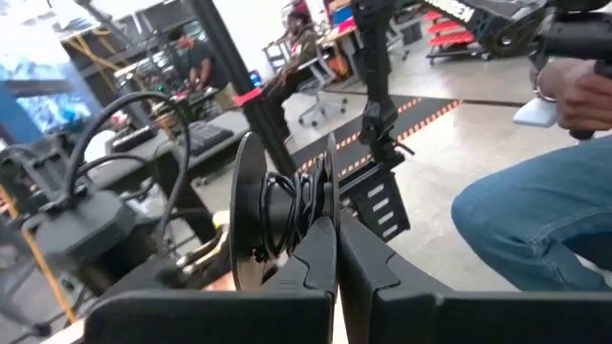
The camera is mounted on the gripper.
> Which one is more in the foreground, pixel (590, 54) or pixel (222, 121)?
pixel (590, 54)
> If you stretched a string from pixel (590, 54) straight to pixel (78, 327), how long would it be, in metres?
1.07 m
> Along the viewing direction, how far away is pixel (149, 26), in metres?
4.20 m
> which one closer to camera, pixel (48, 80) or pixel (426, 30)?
pixel (48, 80)
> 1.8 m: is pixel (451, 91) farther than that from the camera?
yep
